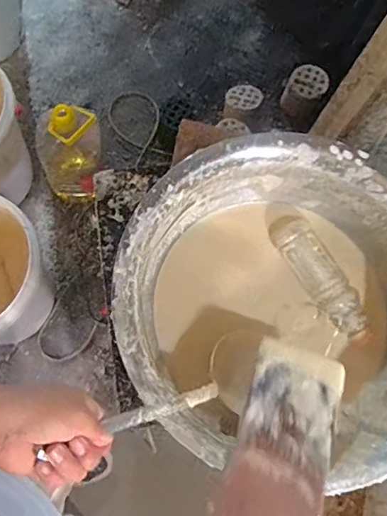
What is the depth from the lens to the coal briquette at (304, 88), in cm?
135.1
